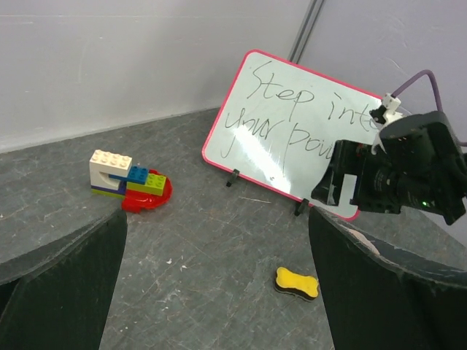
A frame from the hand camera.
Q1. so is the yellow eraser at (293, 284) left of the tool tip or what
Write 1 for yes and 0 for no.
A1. 0

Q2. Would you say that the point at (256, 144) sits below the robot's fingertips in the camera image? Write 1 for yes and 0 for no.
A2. 0.

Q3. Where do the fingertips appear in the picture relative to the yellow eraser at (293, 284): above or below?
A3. The fingertips appear above the yellow eraser at (293, 284) in the picture.

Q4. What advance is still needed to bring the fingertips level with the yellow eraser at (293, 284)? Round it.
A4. Estimated 0.11 m.

